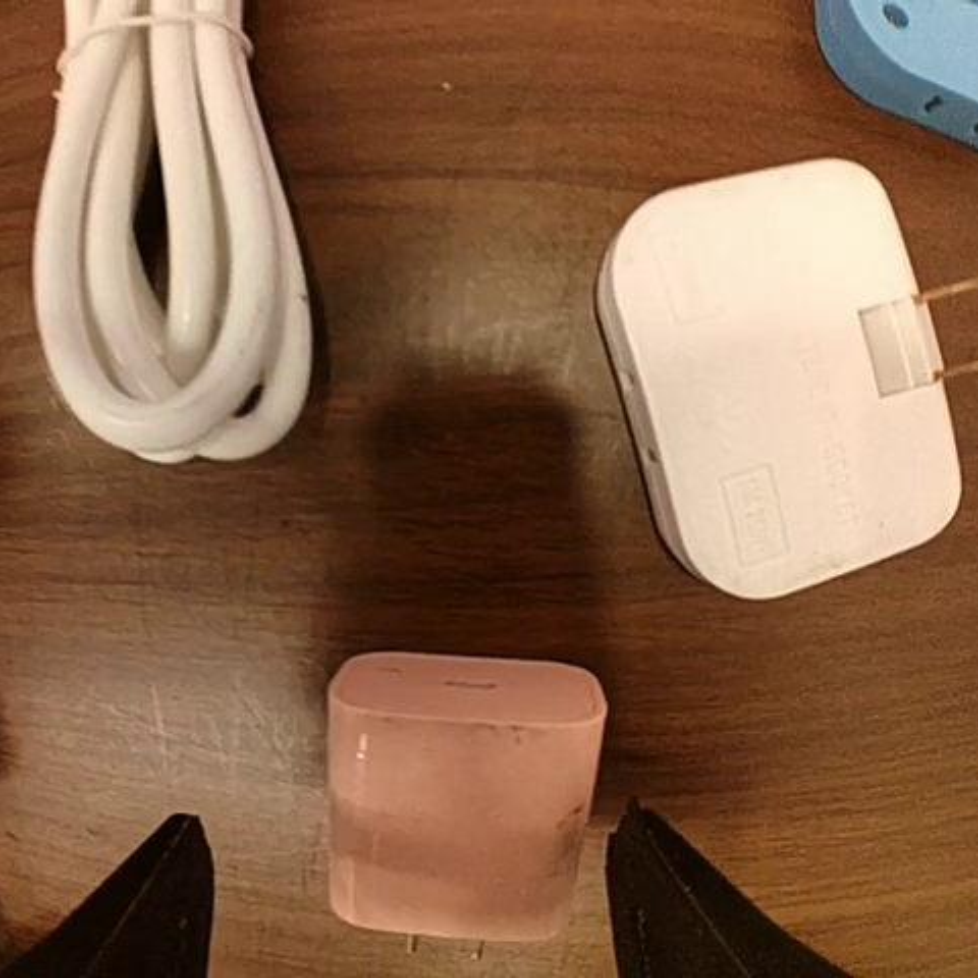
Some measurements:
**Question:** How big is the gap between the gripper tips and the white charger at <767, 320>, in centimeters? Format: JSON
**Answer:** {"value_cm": 9.6}

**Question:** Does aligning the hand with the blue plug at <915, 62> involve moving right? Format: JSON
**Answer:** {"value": true}

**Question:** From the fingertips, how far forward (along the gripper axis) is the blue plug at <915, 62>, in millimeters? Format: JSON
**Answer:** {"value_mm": 44}

